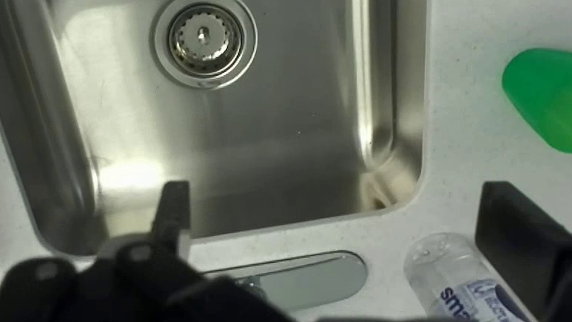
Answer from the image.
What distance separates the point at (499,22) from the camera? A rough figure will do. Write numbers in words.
nineteen inches
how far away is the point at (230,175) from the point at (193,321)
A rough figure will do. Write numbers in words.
twenty-two inches
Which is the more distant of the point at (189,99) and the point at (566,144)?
the point at (189,99)
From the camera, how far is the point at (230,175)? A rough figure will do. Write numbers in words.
twenty-six inches
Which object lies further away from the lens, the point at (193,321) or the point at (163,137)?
the point at (163,137)
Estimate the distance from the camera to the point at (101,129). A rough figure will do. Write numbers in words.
twenty-four inches
